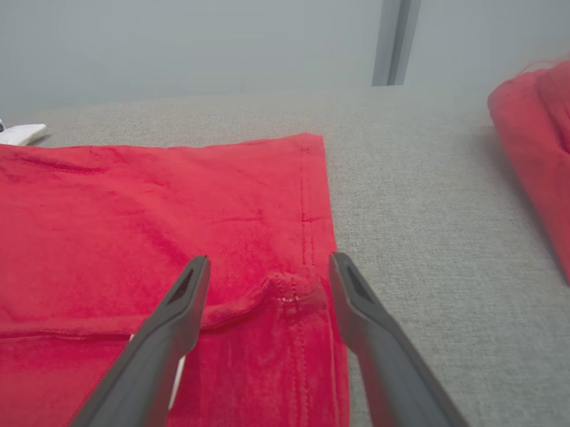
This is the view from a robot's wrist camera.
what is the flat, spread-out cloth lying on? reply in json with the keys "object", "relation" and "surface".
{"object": "flat, spread-out cloth", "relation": "on", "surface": "grey tabletop"}
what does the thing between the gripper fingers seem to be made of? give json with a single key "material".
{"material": "fabric"}
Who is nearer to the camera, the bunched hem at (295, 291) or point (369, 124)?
The bunched hem at (295, 291)
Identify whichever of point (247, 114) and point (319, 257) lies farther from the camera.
Point (247, 114)
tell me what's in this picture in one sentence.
two dark gripper fingers are positioned around a bunched-up bit of red cloth spread on a grey surface, with more red fabric off to the right.
